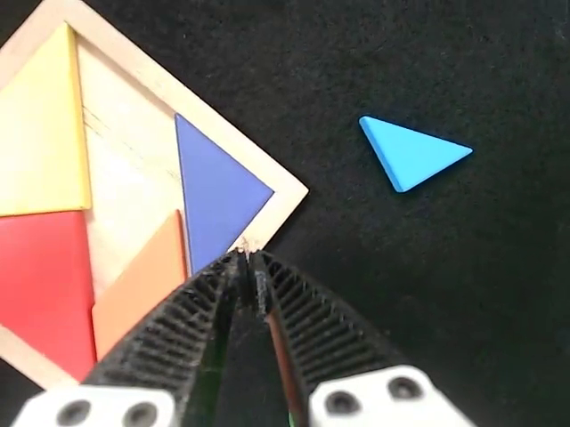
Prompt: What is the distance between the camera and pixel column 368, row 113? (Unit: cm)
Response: Around 16.3 cm

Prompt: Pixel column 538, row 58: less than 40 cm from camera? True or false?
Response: True

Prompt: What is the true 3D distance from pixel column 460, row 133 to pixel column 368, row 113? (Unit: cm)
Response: Around 4.0 cm

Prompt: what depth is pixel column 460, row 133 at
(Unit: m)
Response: Around 0.167 m

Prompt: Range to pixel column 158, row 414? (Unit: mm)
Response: Around 72 mm

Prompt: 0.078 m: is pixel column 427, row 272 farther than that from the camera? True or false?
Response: True

